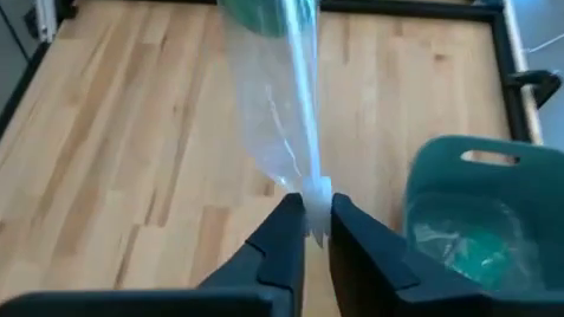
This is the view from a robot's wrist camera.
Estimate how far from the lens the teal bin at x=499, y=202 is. 47.0cm, roughly.
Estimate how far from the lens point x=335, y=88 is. 57.3cm, roughly.
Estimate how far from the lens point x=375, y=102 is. 56.0cm, roughly.
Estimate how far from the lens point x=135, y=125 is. 55.1cm, roughly.
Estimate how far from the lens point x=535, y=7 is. 170.6cm, roughly.
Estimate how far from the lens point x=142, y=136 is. 54.3cm, roughly.
